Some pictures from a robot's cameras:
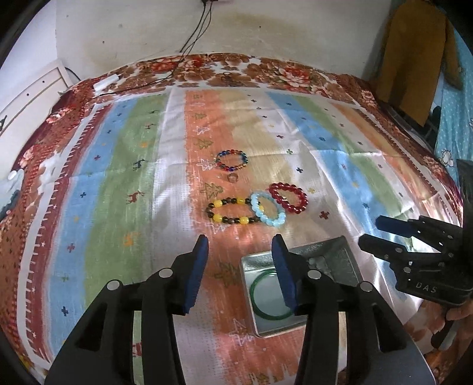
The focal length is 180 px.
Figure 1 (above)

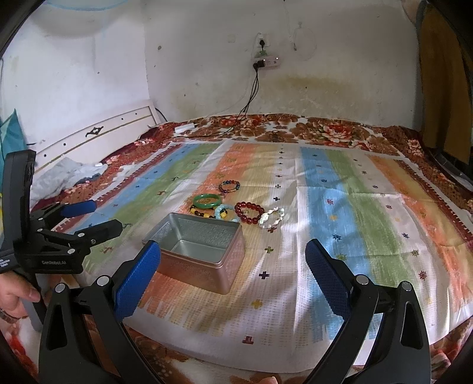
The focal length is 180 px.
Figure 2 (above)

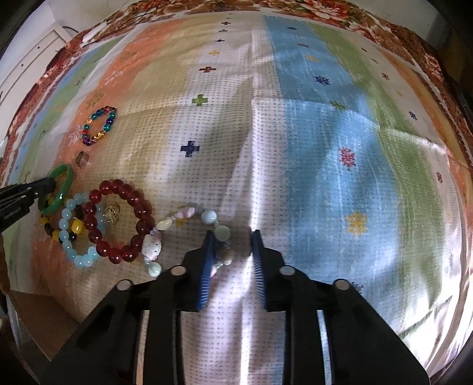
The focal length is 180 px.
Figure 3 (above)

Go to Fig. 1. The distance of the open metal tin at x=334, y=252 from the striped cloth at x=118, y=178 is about 40.2 cm.
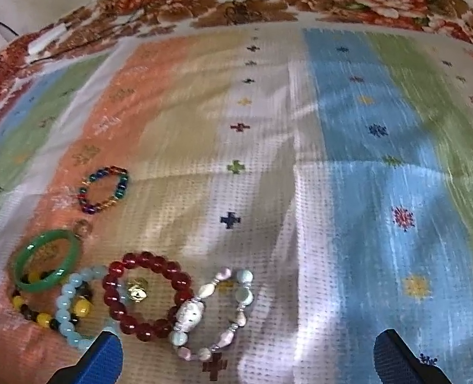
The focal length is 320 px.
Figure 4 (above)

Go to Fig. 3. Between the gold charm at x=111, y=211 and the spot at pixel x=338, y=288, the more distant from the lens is the gold charm at x=111, y=211.
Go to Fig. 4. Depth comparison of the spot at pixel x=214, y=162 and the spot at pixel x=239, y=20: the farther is the spot at pixel x=239, y=20.
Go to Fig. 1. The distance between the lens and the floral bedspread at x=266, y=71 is 77.3 cm.
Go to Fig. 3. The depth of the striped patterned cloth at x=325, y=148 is 13.9 cm.
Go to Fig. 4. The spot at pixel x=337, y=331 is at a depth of 18.1 cm.
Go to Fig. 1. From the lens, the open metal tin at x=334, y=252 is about 21.9 cm away.
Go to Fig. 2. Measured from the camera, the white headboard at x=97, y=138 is 86.8 cm away.
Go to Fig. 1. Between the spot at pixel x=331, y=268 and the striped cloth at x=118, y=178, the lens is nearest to the spot at pixel x=331, y=268.
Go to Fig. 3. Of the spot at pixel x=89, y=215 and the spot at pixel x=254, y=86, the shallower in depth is the spot at pixel x=89, y=215.
